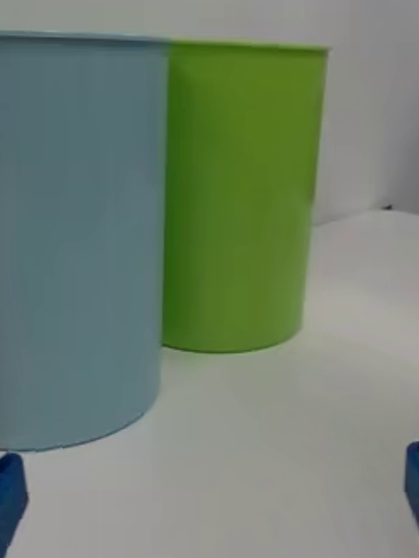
Farther one, pixel (34, 112) or pixel (343, 161)? Use a full sentence.

Depth comparison of pixel (34, 112) and pixel (343, 161): the farther is pixel (343, 161).

Guess how far pixel (286, 369) is from the lens. I need it in centimeters. Use a full sentence.

Pixel (286, 369) sits 47.7 centimeters from the camera.

Looking at this photo, would you say pixel (325, 440) is nearer to the camera than pixel (401, 328)? (yes/no)

yes

